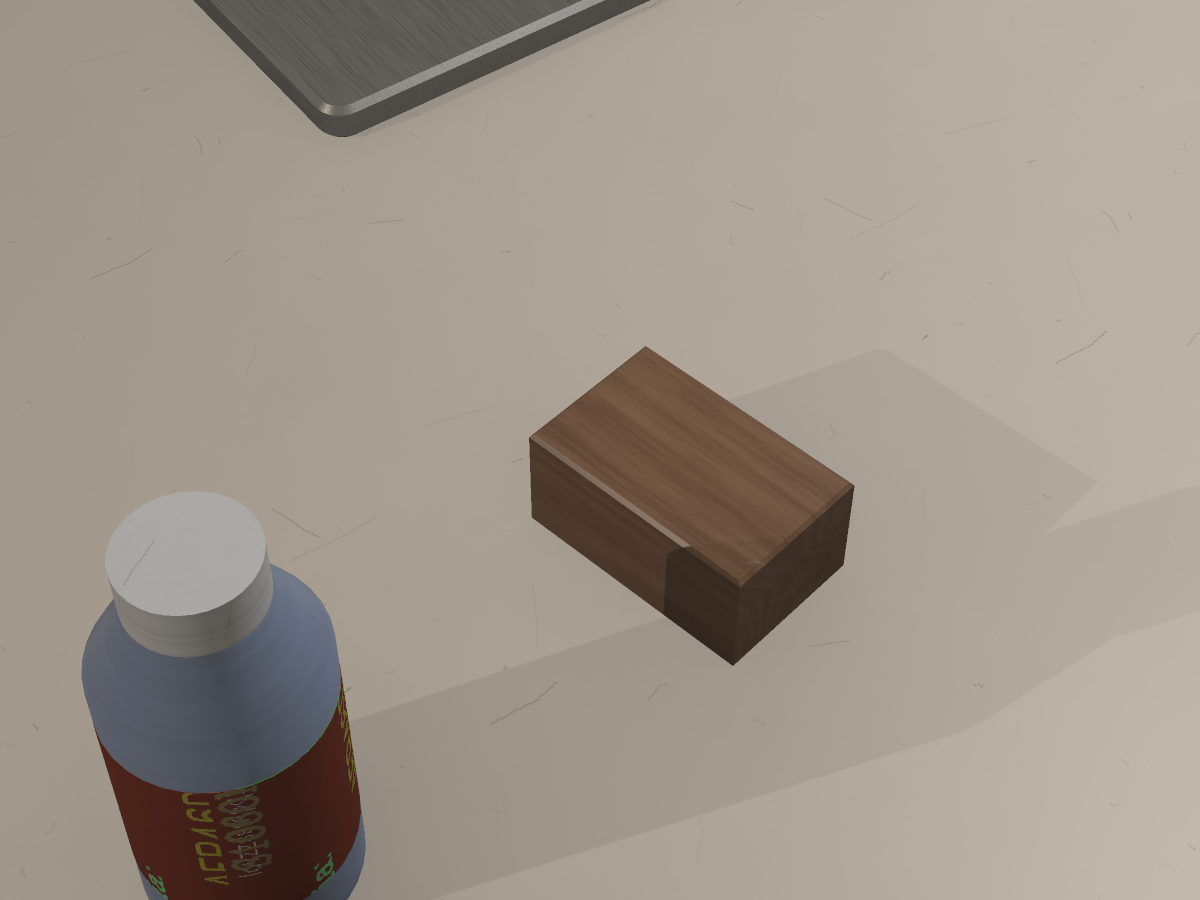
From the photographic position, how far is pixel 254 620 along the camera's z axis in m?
0.414

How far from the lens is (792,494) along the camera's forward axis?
0.520 metres

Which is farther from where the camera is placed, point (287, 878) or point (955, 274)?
point (955, 274)

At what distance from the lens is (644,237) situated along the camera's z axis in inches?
24.63

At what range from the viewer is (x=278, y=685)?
0.422 meters

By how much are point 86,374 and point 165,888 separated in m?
0.176

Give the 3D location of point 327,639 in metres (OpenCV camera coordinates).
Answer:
(-0.054, 0.038, 0.436)

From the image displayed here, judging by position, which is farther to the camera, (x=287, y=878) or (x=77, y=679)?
(x=77, y=679)

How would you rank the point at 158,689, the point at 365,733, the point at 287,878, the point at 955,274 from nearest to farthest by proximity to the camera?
the point at 158,689 → the point at 287,878 → the point at 365,733 → the point at 955,274

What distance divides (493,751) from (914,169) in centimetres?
23.5

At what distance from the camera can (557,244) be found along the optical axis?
62.4 cm

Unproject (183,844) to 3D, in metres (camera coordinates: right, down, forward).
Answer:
(-0.085, 0.080, 0.444)

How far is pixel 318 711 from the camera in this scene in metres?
0.431

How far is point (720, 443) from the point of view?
1.739 feet

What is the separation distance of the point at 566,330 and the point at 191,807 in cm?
21.1

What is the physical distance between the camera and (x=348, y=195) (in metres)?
0.637

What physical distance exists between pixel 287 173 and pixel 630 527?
7.31 inches
